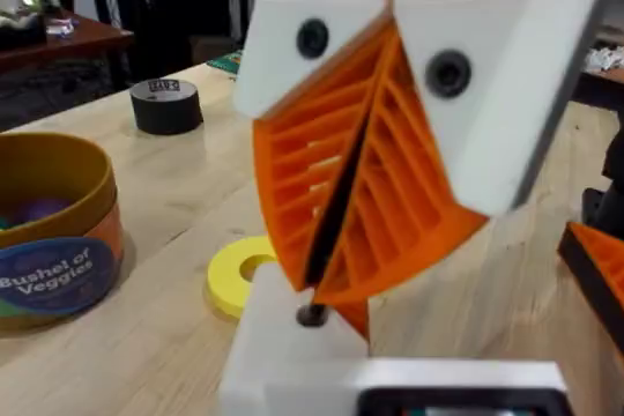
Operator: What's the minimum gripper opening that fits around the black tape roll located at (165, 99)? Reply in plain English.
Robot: The black tape roll located at (165, 99) is roughly 8.2cm across.
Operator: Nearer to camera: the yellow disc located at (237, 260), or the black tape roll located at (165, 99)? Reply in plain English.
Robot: Between the yellow disc located at (237, 260) and the black tape roll located at (165, 99), the one that comes first in depth is the yellow disc.
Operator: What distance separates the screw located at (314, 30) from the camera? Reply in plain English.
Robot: From the viewpoint of this photo, the screw located at (314, 30) is 13.0cm away.
